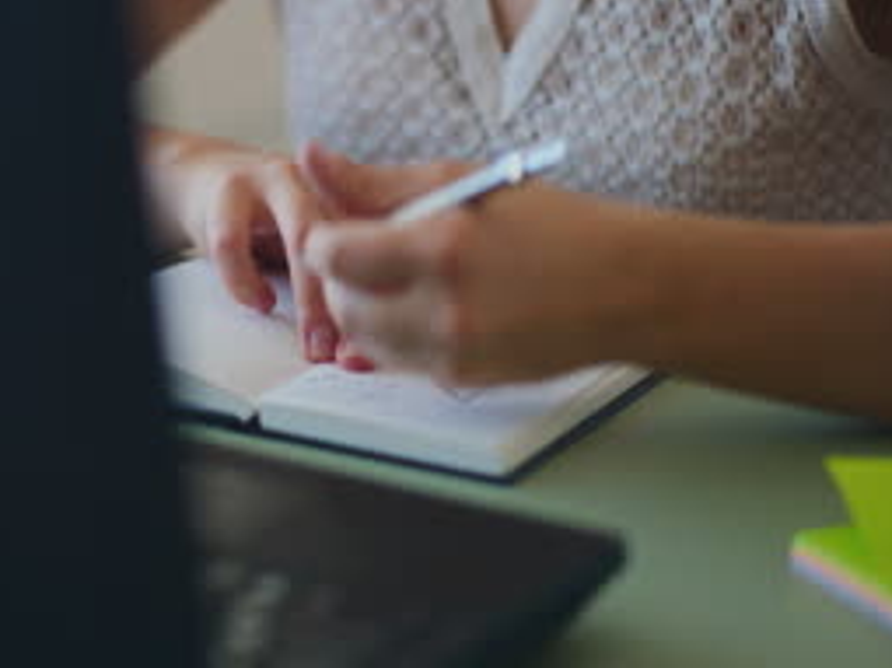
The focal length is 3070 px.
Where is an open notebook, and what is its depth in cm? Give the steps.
Location: (358, 403)
Edge pixels: (169, 344), (564, 435)
Size in the image = √((564 - 169)² + (435 - 344)²) = 405 px
Real size ≈ 14.0 cm
Distance from the camera = focal length · real size / size in the image = 3070 · 14.0 / 405 = 106.1 cm
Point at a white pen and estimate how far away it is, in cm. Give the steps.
Location: (484, 180)
Edge pixels: (390, 222), (564, 145)
Size in the image = √((564 - 390)² + (222 - 145)²) = 190 px
Real size ≈ 6.3 cm
Distance from the camera = focal length · real size / size in the image = 3070 · 6.3 / 190 = 101.8 cm
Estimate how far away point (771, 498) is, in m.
1.01
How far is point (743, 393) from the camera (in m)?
1.07
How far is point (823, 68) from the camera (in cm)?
134.4
